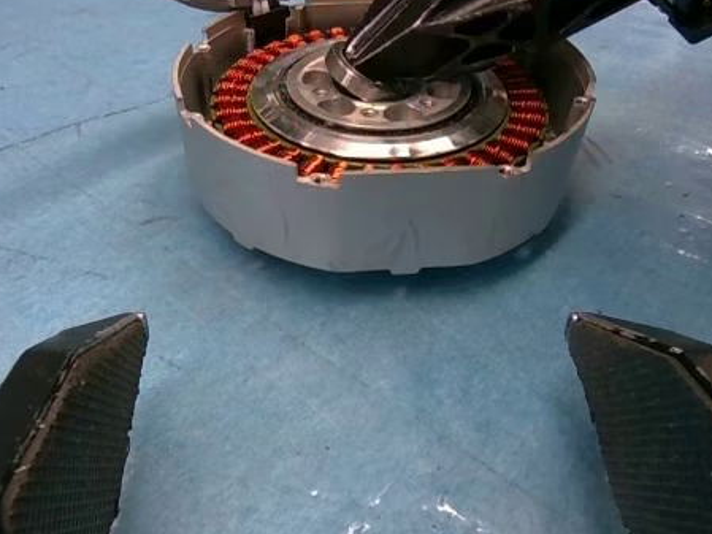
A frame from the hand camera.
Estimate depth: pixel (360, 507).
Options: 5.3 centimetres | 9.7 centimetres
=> 9.7 centimetres
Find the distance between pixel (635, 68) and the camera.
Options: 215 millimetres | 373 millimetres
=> 215 millimetres
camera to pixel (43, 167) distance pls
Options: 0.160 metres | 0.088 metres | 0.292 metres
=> 0.160 metres
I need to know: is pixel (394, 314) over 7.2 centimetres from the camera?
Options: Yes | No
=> Yes
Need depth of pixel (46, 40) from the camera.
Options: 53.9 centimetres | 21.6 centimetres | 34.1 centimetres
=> 21.6 centimetres
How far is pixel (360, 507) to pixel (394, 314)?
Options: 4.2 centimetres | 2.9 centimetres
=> 4.2 centimetres
